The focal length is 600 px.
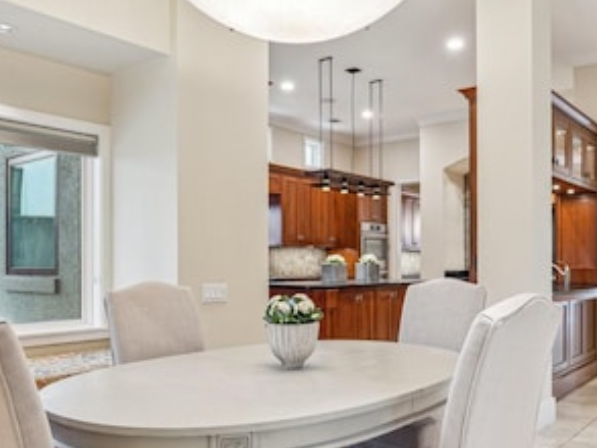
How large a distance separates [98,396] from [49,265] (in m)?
2.64

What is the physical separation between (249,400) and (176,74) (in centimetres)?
258

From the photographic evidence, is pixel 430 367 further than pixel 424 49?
No

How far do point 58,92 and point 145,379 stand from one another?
2613mm

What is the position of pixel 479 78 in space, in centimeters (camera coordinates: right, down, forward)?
(123, -97, 404)

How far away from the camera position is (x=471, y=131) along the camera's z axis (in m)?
4.23

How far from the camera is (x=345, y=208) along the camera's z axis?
8.20 metres

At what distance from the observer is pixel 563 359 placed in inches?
191

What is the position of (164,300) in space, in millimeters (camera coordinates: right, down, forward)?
(-602, 353, 2719)

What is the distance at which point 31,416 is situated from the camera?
4.10 feet

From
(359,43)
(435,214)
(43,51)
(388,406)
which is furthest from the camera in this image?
(435,214)

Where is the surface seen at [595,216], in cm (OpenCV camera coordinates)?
(306, -6, 599)

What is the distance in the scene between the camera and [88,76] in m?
4.10

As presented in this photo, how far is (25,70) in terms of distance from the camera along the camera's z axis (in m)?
3.83

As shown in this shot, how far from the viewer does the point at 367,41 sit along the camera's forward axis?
559 centimetres

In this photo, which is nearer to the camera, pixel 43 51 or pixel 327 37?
pixel 327 37

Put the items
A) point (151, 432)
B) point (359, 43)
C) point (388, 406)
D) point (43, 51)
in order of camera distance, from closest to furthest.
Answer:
point (151, 432)
point (388, 406)
point (43, 51)
point (359, 43)

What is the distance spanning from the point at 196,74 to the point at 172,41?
0.23 metres

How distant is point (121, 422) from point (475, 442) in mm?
862

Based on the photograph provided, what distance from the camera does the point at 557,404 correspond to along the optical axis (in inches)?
179

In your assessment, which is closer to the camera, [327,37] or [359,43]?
[327,37]

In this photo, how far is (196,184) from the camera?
3.77 metres

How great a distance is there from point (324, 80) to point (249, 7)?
466 cm
